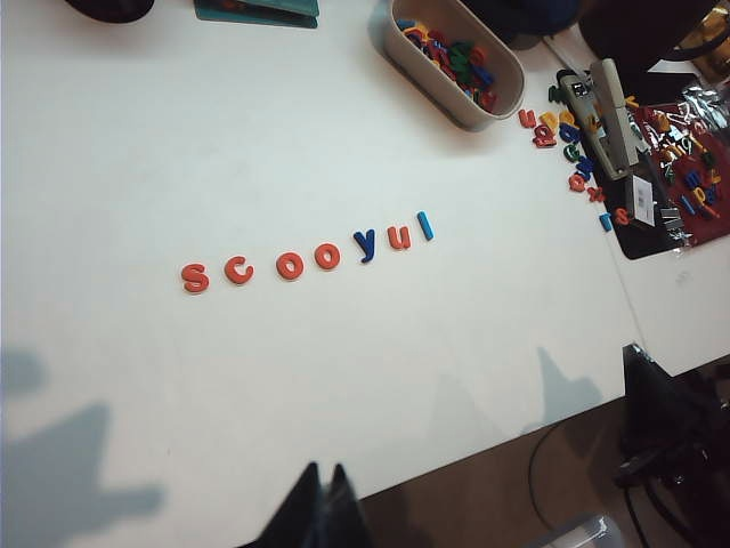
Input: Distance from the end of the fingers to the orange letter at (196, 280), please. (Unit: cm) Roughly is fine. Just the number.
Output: 37
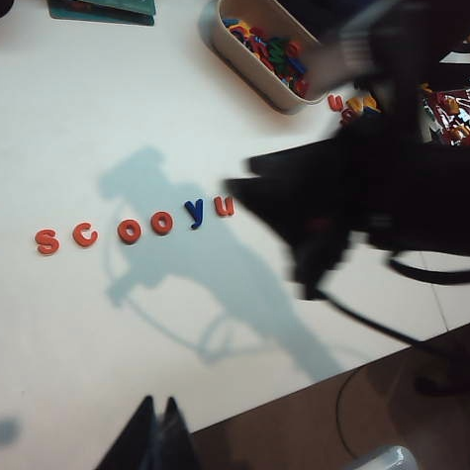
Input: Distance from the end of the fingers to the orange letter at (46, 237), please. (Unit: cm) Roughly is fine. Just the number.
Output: 37
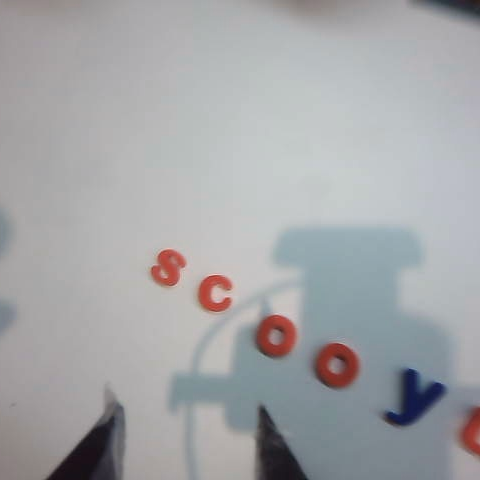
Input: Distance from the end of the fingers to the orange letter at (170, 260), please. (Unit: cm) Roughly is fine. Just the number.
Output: 22
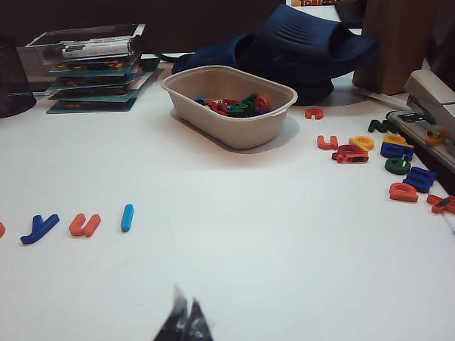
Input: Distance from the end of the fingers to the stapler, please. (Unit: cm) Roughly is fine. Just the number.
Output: 39
